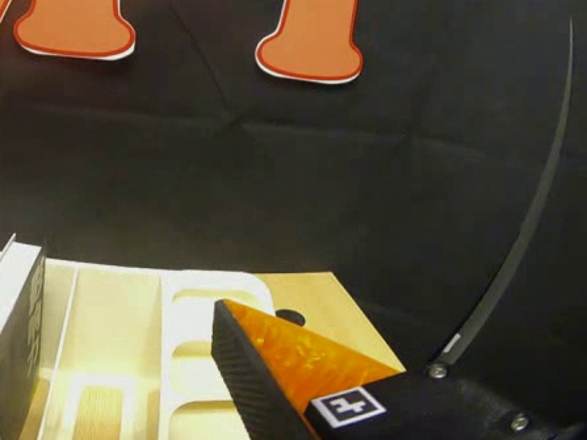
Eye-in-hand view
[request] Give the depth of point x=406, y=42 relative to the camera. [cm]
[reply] ~53.5cm
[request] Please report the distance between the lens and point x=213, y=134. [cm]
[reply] ~52.0cm
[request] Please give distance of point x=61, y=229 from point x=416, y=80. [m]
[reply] ~0.576m
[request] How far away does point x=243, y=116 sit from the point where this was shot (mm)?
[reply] ~516mm
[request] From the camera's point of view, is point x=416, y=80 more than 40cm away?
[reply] yes
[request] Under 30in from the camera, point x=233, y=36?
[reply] yes
